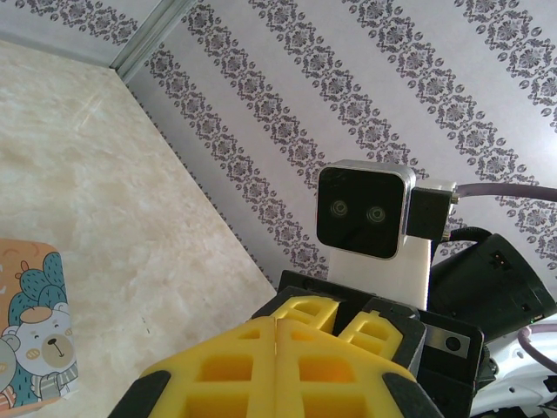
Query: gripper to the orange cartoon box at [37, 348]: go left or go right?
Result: left
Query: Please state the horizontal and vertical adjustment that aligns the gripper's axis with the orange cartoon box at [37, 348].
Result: left 17.1cm and down 12.4cm
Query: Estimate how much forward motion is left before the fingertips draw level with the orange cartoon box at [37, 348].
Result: 10.6cm
